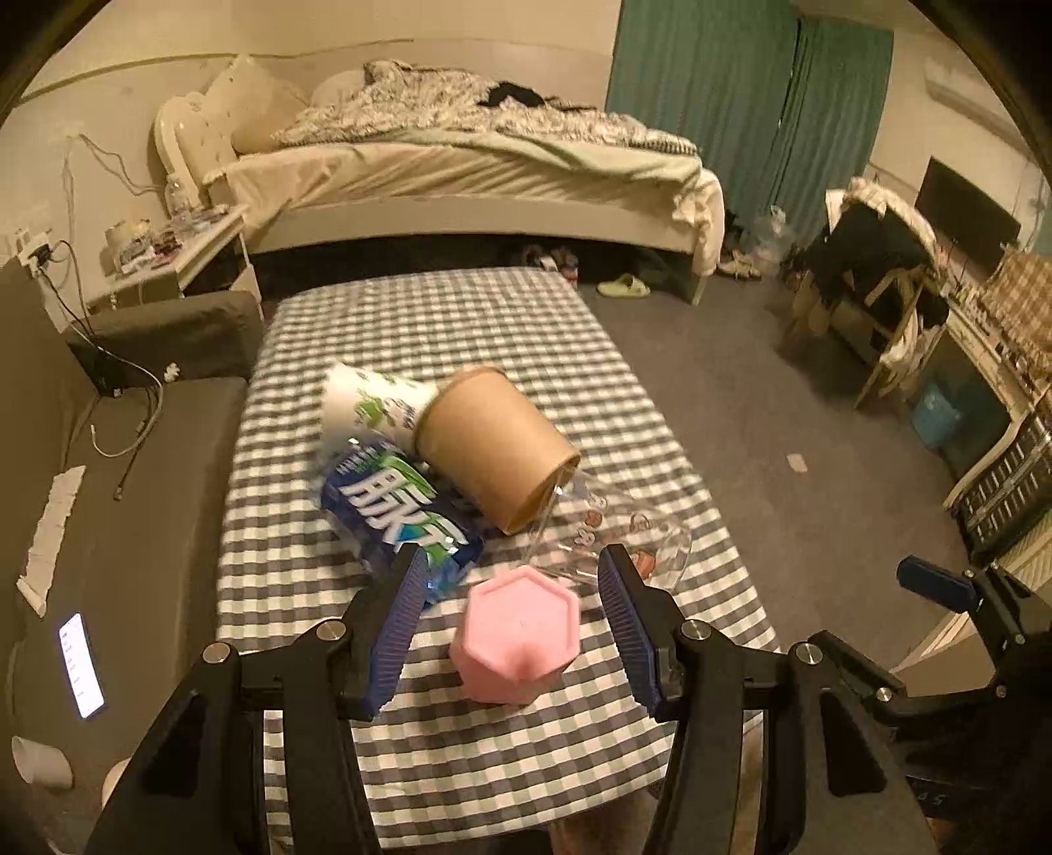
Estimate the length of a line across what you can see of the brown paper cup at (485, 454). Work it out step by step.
Real size ≈ 7.2 cm
Edge pixels: (456, 486), (533, 404)
Size in the image = √((533 - 456)² + (486 - 404)²) = 112 px
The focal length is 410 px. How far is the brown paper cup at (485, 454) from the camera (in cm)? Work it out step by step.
Depth = focal length × real size / size in the image = 410 × 7.2 / 112 = 26.4 cm
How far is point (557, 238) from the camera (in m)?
1.501
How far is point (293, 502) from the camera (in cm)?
27.5
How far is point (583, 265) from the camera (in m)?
1.601
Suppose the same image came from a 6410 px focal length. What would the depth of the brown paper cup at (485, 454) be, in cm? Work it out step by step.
Depth = focal length × real size / size in the image = 6410 × 7.2 / 112 = 412.1 cm
